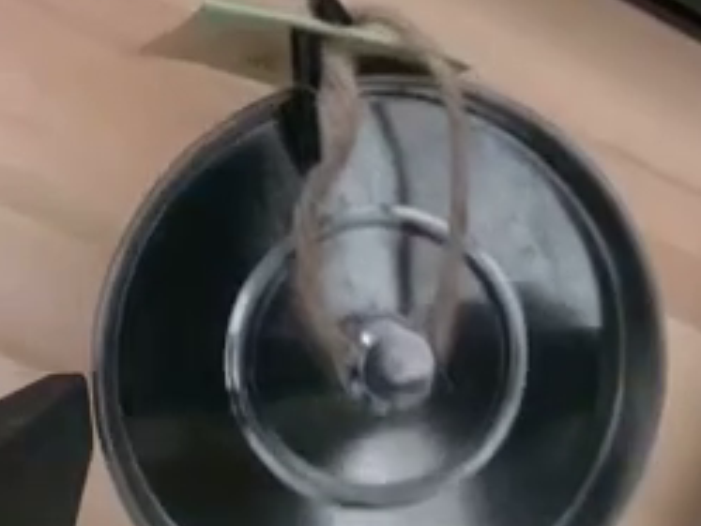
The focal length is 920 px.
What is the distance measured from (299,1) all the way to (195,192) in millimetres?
98

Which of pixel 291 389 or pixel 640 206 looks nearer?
pixel 291 389

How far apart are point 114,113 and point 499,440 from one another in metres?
0.12

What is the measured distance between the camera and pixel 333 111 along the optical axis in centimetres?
11.9

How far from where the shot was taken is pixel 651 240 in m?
0.22

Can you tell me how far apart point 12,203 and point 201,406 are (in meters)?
0.10

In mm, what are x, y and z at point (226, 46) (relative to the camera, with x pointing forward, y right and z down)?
(203, -28, -48)

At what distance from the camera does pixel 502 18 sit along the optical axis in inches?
8.46

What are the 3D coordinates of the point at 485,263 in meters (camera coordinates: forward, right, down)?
(0.126, 0.018, 0.000)

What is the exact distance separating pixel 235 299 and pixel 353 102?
31 mm

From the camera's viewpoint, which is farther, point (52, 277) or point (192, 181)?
point (52, 277)

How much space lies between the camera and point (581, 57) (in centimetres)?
21.9

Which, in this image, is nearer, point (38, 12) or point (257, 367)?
point (257, 367)

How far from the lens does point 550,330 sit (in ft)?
0.42

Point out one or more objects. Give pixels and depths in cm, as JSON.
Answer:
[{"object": "silver holder", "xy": [381, 367], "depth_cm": 11.8}]

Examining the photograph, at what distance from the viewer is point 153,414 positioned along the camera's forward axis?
12.0cm

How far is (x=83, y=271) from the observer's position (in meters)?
0.20

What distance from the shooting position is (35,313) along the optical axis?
0.20 m
